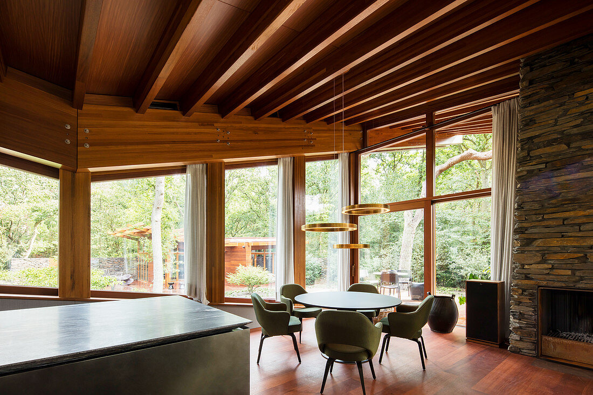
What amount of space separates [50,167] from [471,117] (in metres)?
6.53

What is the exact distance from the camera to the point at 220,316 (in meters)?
2.17

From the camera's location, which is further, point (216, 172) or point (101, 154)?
point (216, 172)

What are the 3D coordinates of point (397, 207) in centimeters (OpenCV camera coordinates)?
(194, 20, 694)

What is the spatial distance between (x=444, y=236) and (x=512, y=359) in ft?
7.21

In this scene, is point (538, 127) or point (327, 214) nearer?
point (538, 127)

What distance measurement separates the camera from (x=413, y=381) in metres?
3.79

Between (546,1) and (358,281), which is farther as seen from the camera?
(358,281)

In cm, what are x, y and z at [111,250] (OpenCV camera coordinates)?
(-293, 84, 570)

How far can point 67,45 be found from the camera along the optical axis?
3.98 metres

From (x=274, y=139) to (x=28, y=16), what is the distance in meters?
3.88

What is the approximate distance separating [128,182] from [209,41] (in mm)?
2993

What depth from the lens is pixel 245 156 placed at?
634 cm

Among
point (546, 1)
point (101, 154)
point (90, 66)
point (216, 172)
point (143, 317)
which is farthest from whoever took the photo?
point (216, 172)

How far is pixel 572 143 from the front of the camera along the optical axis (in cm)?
442

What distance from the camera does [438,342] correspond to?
5.21 meters

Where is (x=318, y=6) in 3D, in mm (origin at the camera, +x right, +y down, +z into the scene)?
(220, -1876, 3539)

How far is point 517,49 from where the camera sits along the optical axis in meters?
4.44

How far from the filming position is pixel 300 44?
406 cm

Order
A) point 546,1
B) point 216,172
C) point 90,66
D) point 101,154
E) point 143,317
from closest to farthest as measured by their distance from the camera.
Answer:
point 143,317 < point 546,1 < point 90,66 < point 101,154 < point 216,172

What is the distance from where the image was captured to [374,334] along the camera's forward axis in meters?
3.39

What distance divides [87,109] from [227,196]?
2.54m

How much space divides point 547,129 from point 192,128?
5.13 m
